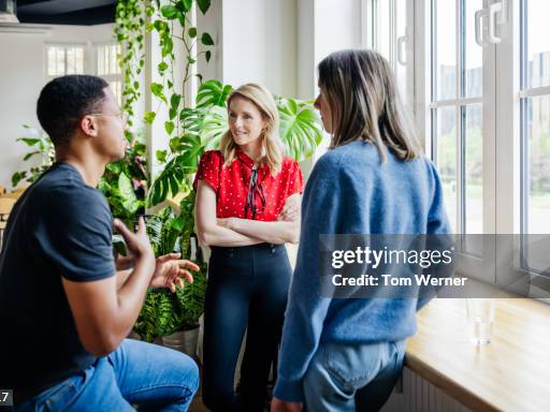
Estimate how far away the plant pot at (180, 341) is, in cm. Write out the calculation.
Edge pixels: (161, 340), (198, 340)
Real size: about 24.0 cm
Apparent size = 198 - 161 = 37 px
Focal length: about 620 px
Depth = focal length * real size / apparent size = 620 * 24.0 / 37 = 402.2 cm
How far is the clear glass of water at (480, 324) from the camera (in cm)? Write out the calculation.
Edge pixels: (479, 298), (479, 345)
Real size: about 13.1 cm
Apparent size = 345 - 298 = 47 px
Depth = focal length * real size / apparent size = 620 * 13.1 / 47 = 172.8 cm
